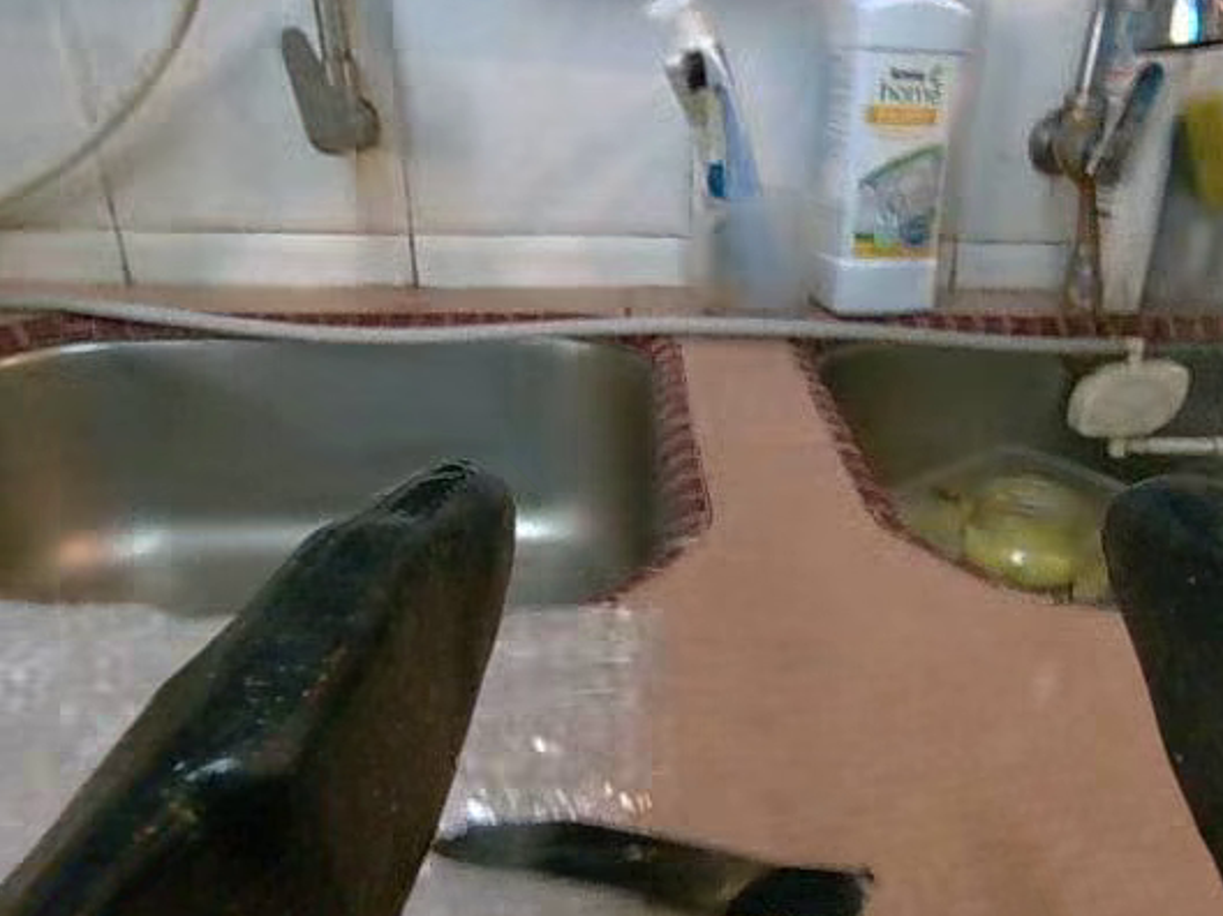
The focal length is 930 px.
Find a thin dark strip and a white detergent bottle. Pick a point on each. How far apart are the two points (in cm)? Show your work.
Thin dark strip: at (657, 873), depth ≈ 19.3 cm
White detergent bottle: at (891, 121), depth ≈ 54.9 cm
Gap in the image plane ≈ 30.5 cm
Depth gap = 54.9 - 19.3 = 35.6 cm
Total distance = √(gap in the image plane² + depth gap²) = √(30.5² + 35.6²) = 46.9 cm
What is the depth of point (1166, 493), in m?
0.09
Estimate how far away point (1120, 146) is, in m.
0.58
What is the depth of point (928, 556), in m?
0.33
